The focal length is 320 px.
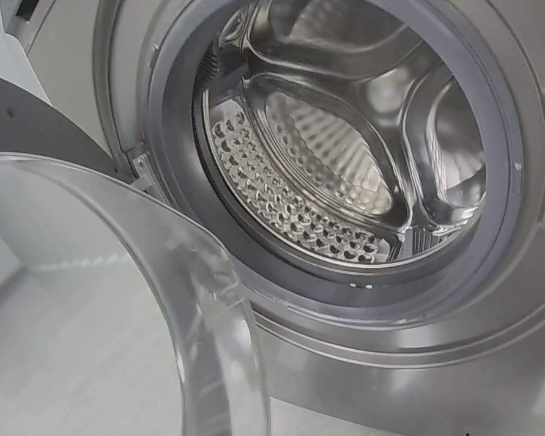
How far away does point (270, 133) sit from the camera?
605 millimetres

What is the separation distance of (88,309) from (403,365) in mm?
1608

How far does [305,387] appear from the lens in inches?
18.66

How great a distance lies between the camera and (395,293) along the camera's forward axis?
29.1 centimetres

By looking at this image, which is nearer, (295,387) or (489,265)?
(489,265)

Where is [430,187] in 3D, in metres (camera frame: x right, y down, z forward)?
(0.260, -0.060, 0.500)

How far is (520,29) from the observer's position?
12.6 centimetres

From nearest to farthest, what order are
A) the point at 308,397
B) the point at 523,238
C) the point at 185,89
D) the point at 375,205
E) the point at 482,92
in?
the point at 482,92, the point at 523,238, the point at 185,89, the point at 308,397, the point at 375,205

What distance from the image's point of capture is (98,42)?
0.908 feet

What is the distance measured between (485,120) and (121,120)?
33.3cm

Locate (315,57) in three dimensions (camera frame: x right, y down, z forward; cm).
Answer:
(5.9, -24.7, 47.6)

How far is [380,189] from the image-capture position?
54.9cm

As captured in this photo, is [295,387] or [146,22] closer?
[146,22]

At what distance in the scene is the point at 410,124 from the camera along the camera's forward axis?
0.46 metres

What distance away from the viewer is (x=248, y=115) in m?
0.58

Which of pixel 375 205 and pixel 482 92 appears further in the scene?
pixel 375 205

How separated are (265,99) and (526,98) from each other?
47.4cm

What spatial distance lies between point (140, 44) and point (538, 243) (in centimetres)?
34.6

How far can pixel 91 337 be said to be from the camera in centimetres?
122.2

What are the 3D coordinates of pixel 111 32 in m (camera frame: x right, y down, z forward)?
(-0.146, -0.171, 0.267)

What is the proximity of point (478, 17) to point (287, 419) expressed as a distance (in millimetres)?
664

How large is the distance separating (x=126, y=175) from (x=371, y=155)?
36.7 centimetres

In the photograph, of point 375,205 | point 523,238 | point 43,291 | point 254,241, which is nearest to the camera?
point 523,238
